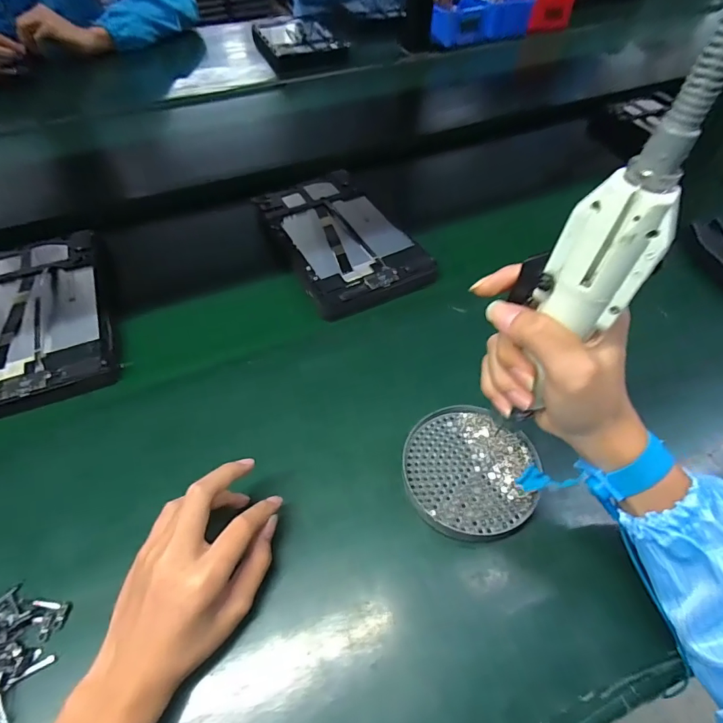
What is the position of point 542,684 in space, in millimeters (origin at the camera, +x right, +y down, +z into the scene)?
(122, 217, 294)

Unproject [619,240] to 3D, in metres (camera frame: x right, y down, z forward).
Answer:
(0.114, -0.053, 0.194)

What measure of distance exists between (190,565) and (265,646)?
8.9 cm

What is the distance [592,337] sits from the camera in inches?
9.51

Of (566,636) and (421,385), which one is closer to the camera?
(566,636)

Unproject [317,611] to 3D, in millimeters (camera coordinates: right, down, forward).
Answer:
(-33, 185, 325)

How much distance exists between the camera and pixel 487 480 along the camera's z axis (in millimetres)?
370

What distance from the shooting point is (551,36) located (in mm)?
1034

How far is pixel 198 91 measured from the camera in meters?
1.120

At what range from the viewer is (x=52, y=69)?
36.68 inches

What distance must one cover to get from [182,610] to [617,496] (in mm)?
278

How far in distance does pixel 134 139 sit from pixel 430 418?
1.211m

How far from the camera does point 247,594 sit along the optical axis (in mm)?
304

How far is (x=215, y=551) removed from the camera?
28.1cm

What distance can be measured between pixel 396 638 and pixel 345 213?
49.3 centimetres

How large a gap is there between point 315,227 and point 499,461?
1.222ft

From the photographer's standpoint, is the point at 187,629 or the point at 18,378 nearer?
the point at 187,629

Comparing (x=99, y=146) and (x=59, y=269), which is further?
(x=99, y=146)

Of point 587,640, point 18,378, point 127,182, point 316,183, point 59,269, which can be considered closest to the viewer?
point 587,640

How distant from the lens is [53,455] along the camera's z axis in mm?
377

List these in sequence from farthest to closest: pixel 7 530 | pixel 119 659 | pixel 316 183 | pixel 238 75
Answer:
pixel 238 75 → pixel 316 183 → pixel 7 530 → pixel 119 659

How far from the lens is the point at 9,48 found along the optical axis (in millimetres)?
856

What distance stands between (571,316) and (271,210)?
1.556 feet
